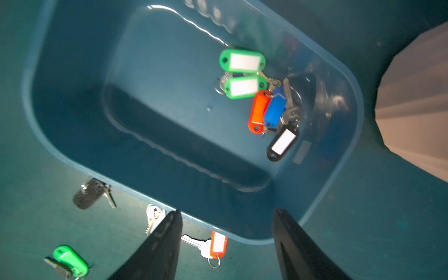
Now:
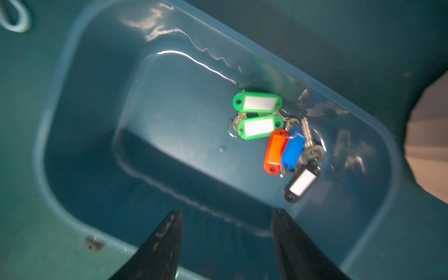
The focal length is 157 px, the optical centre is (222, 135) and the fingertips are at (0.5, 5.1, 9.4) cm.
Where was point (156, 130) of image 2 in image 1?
[144, 87]
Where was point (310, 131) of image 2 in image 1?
[291, 92]
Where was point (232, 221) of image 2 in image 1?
[218, 177]
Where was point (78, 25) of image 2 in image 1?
out of view
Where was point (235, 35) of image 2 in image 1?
out of view
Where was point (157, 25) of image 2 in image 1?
out of view
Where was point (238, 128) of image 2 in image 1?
[225, 87]
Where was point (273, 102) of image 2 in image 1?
[257, 61]
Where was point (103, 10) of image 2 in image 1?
out of view
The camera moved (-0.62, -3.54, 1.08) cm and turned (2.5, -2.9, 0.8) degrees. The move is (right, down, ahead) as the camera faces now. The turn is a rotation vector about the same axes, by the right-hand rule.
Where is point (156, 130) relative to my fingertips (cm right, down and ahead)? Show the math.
In image 1: (144, 87)
Lens distortion: small, but non-square pixels can throw off triangulation
Depth ≈ 16.8 cm
Right of the camera = (x - centre x) * depth / focal length = (156 - 222) * 16.8 / 157 = -7.1 cm
Down from the camera = (y - centre y) * depth / focal length = (130 - 135) * 16.8 / 157 = -0.5 cm
Offset = (right, down, depth) - fingertips = (-7.1, -0.5, 16.8) - (0.5, 5.1, 9.4) = (-7.6, -5.6, 7.4) cm
Between the fingers? no
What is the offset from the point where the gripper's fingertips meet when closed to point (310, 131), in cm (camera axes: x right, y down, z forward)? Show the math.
In image 1: (291, 92)
Lens distortion: small, but non-square pixels can throw off triangulation
Depth ≈ 17.3 cm
Right of the camera = (x - centre x) * depth / focal length = (310 - 222) * 17.3 / 157 = 9.7 cm
Down from the camera = (y - centre y) * depth / focal length = (131 - 135) * 17.3 / 157 = -0.4 cm
Offset = (right, down, depth) - fingertips = (9.7, -0.4, 17.3) - (0.5, 5.1, 9.4) = (9.2, -5.5, 7.9) cm
Between the fingers? no
